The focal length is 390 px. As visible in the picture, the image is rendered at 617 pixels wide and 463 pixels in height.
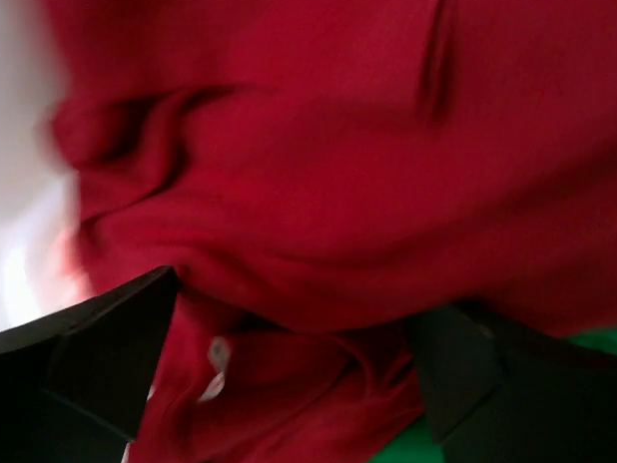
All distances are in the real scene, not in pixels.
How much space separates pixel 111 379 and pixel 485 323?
97 mm

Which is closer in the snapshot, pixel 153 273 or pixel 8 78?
pixel 153 273

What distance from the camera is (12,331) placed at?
0.288 feet

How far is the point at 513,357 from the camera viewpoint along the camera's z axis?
0.074m

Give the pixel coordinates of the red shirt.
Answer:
(313, 173)

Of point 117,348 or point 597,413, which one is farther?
point 117,348

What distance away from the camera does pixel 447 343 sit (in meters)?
0.106

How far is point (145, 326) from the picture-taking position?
0.124 meters

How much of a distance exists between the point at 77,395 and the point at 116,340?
0.064ft

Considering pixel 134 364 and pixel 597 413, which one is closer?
pixel 597 413

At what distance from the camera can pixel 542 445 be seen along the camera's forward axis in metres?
0.067

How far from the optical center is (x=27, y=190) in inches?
8.87

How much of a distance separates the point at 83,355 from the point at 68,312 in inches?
0.59

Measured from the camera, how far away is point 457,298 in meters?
0.104

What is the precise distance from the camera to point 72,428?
3.35 inches

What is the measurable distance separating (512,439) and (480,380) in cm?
1.4

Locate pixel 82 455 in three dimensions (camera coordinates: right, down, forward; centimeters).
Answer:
(-5.3, 5.3, 8.9)

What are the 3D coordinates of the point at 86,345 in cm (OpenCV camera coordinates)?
(-5.2, 2.7, 9.0)
